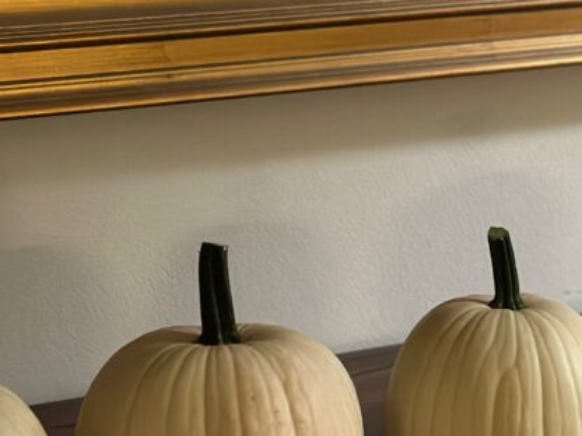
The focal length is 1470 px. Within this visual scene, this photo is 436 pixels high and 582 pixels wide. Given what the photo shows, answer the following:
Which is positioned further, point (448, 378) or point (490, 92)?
point (490, 92)

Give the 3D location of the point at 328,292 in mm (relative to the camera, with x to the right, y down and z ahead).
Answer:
(26, 52, 1027)

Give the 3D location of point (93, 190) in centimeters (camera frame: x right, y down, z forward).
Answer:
(-12, -2, 95)

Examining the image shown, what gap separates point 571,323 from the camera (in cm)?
80

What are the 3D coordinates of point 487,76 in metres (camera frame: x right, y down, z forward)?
(0.14, -0.10, 1.01)

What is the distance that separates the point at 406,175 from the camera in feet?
3.36

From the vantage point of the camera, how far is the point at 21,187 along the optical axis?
3.06 ft

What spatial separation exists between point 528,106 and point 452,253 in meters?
0.12

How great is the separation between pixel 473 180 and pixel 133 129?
0.82 ft

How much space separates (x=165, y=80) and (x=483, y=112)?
0.25m

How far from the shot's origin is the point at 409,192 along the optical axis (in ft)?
3.37

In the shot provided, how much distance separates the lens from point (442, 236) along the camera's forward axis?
1.05 m

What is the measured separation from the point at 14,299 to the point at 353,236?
23 cm

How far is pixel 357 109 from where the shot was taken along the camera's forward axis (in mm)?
995

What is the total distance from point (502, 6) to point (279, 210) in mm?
203

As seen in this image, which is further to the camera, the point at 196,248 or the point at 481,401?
the point at 196,248

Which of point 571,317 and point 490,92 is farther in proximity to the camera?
point 490,92

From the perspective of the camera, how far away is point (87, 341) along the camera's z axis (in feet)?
3.21

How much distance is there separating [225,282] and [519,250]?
0.36 m

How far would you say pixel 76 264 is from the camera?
96 centimetres

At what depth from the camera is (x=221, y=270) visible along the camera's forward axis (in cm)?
76
